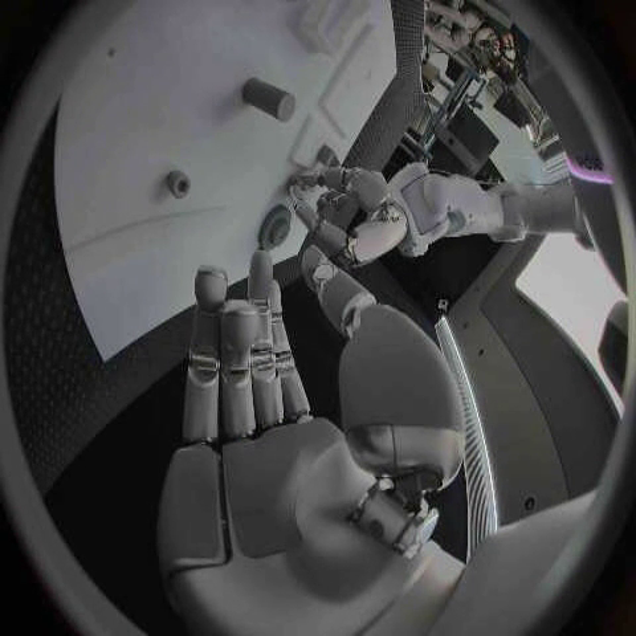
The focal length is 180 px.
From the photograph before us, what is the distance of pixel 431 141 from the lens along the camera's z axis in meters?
0.816

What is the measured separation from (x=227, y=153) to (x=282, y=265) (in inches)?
10.81

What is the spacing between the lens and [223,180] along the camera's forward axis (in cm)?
12.7

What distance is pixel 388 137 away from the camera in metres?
0.396

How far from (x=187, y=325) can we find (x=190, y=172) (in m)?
0.171

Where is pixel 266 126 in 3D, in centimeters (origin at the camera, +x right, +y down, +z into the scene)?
(-4.1, -13.7, 12.3)

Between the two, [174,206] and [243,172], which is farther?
[243,172]

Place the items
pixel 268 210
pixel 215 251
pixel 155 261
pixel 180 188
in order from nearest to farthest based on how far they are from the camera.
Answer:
pixel 180 188 → pixel 155 261 → pixel 215 251 → pixel 268 210

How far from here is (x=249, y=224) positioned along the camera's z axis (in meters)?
0.201

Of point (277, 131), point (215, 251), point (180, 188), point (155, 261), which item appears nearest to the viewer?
point (180, 188)

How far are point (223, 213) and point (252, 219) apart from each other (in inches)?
1.95

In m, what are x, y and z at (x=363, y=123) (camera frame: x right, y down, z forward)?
(0.092, -0.281, 0.244)

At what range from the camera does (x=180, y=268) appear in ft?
0.471

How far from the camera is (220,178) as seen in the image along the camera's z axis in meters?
0.122

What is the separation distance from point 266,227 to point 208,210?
9.4 cm

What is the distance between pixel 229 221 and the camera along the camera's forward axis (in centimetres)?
16.8

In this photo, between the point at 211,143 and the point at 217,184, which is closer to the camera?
the point at 211,143

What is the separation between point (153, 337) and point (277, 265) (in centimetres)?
25.3

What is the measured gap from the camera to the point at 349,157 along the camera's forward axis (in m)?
0.302

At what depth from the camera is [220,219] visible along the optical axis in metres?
0.154

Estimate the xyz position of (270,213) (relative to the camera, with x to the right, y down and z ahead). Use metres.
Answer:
(-0.055, -0.110, 0.219)

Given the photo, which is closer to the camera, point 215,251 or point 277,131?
point 277,131
